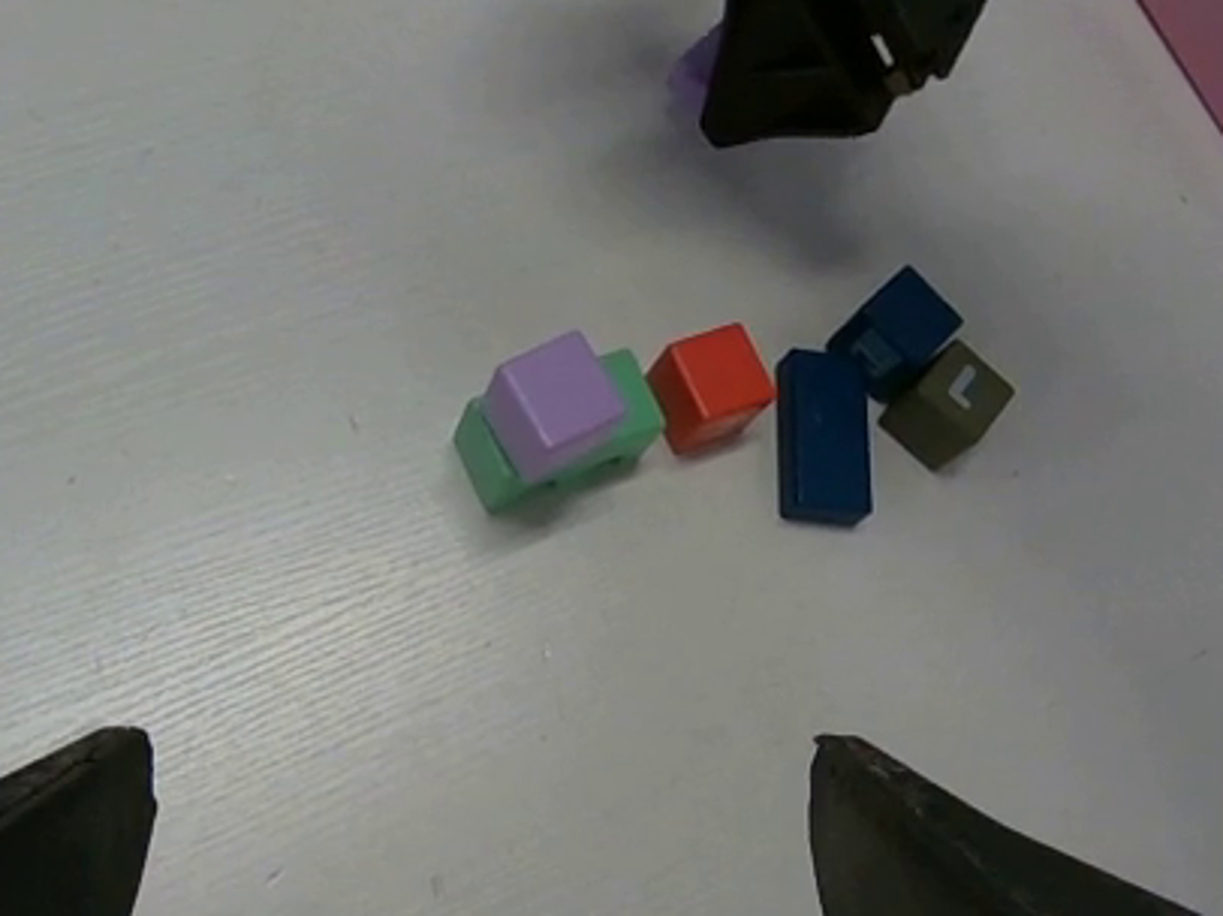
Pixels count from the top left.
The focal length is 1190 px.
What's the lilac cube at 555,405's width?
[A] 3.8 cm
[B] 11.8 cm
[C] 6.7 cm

[A] 3.8 cm

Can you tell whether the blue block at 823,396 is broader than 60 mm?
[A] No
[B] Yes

[A] No

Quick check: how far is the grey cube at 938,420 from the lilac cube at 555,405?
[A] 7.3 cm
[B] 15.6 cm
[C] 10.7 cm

[B] 15.6 cm

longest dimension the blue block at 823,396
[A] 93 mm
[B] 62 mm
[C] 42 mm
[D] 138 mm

[B] 62 mm

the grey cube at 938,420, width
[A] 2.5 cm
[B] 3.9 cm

[B] 3.9 cm

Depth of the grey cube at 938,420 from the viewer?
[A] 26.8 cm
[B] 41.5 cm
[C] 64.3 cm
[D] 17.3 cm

[B] 41.5 cm

